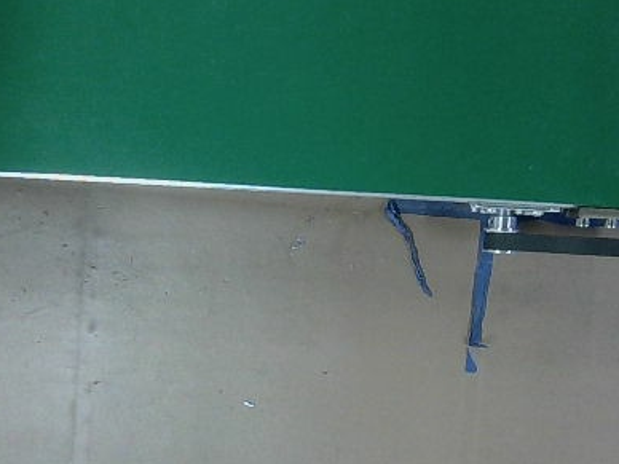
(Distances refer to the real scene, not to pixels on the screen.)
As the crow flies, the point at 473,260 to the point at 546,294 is 5.1 cm.
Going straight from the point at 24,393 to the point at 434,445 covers 26.8 cm.
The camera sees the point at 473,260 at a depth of 46.1 cm.
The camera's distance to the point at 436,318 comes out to 46.3 cm.
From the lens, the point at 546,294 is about 45.7 cm away.
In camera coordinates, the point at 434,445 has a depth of 46.4 cm.
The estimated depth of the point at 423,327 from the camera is 46.4 cm.
